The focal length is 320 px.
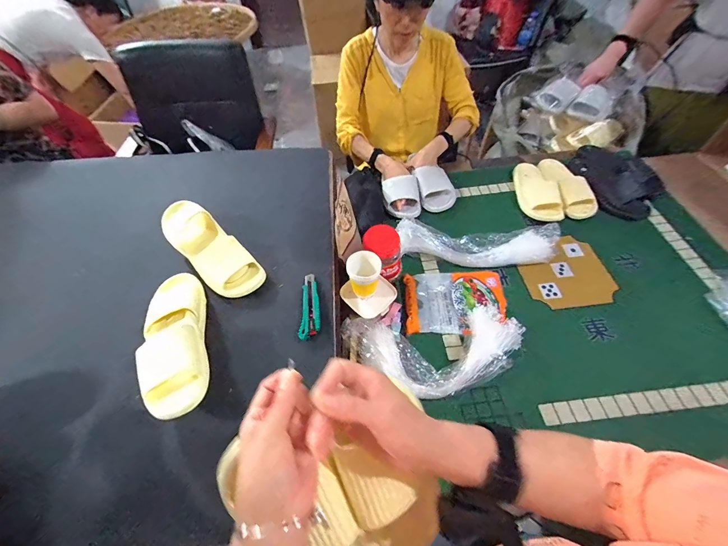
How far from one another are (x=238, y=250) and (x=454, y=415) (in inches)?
22.99

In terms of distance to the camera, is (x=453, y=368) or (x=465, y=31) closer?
(x=453, y=368)

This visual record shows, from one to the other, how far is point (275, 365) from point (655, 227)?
1049 millimetres

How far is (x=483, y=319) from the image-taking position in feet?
2.313

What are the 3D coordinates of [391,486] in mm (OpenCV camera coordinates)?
(27, 210, 314)

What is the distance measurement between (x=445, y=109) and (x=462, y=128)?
0.091 m

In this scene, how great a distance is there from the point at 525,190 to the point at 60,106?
2164mm

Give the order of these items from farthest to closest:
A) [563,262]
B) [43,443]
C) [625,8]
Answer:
[625,8] > [563,262] > [43,443]

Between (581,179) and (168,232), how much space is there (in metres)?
1.125

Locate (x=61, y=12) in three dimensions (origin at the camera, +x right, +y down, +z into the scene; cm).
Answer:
(-141.3, -121.9, 149.3)

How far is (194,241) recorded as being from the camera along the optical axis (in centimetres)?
72.4

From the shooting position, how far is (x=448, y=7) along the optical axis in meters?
1.900

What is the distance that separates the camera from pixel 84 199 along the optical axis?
1017mm

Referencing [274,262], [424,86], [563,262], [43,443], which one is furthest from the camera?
[424,86]

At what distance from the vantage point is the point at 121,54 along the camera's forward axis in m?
1.198

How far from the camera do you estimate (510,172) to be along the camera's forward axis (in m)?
1.103

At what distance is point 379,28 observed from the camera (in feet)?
3.216

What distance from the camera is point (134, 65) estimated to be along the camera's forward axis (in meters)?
1.217

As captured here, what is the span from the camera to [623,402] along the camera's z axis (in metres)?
0.632

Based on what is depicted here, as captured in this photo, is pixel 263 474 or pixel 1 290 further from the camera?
pixel 1 290

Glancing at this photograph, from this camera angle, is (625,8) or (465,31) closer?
(625,8)

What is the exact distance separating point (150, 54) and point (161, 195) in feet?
2.014

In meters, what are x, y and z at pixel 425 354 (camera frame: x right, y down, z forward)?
(0.136, 0.180, 0.708)
